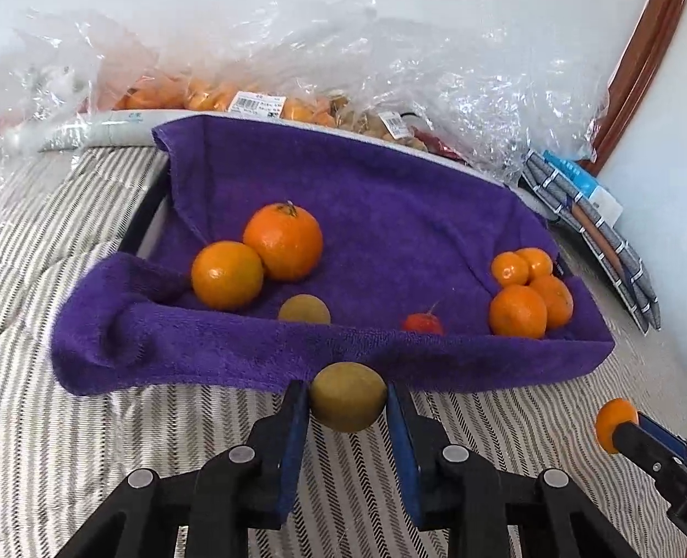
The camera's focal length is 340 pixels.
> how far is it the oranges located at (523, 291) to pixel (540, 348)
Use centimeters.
Approximately 4.2 cm.
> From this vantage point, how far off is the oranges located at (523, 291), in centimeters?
19.4 cm from the camera.
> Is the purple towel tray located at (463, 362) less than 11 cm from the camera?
no
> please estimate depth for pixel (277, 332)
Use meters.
Estimated at 0.127 m.
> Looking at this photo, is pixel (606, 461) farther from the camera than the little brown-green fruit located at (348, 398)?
yes
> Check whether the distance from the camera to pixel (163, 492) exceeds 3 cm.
yes
